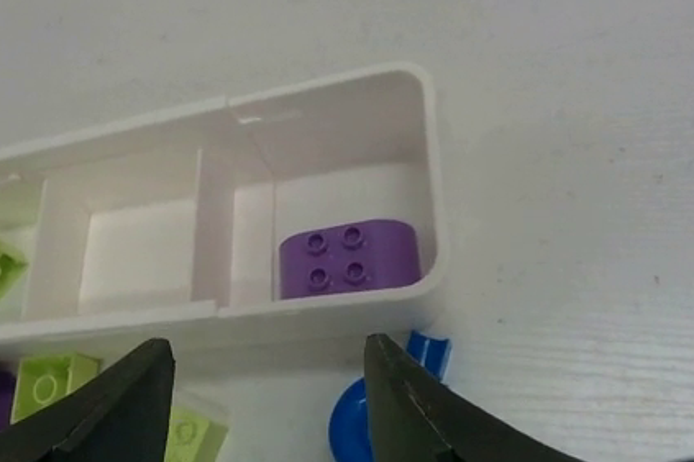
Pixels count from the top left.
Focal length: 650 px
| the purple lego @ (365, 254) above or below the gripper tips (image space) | above |
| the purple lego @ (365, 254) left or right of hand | right |
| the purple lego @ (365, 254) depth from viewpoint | 273 mm |
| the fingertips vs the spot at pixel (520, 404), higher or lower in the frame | higher |
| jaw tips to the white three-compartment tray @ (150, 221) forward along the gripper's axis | 159 mm |
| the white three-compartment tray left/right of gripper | left |
